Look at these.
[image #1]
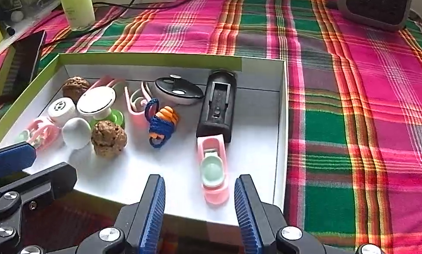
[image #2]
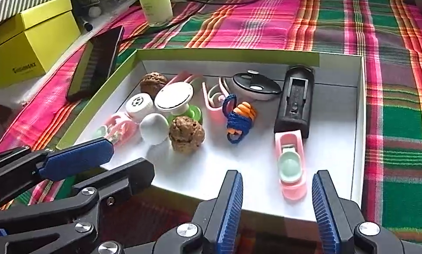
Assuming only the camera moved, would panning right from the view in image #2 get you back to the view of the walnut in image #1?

yes

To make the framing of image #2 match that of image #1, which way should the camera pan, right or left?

right

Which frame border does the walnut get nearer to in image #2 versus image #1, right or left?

right

